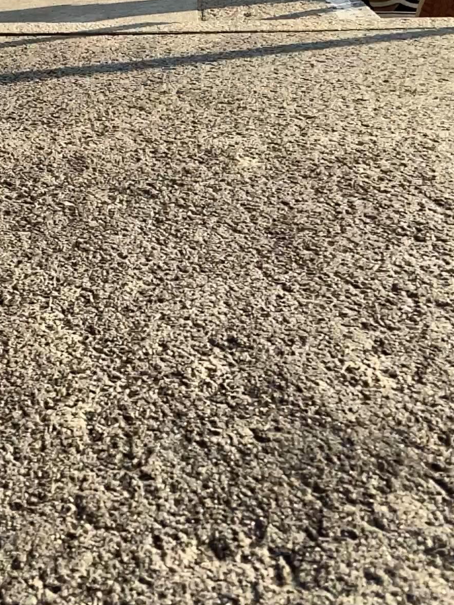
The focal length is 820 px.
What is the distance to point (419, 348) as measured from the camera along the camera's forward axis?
20.8 inches

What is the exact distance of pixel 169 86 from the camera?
1.05 metres

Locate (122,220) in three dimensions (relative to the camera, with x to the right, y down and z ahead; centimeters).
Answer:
(-9, -7, 68)

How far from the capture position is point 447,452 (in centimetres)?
45

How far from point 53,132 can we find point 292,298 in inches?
16.4

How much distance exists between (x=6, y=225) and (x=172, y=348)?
23 cm

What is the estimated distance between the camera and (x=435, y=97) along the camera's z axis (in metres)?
1.00

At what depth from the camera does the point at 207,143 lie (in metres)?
0.84

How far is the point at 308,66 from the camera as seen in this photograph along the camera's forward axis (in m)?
1.15

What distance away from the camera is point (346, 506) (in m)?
0.41

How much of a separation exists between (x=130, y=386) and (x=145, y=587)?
148 mm

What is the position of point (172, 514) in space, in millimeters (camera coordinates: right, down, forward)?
(-27, 105, 405)

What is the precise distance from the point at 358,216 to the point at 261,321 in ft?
0.60

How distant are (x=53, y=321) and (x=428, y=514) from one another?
276 millimetres

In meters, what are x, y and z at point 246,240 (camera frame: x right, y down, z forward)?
(0.02, -0.05, 0.65)

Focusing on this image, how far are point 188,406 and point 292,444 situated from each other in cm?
7

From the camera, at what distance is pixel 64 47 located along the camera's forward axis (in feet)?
4.31

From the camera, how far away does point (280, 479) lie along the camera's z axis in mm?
427
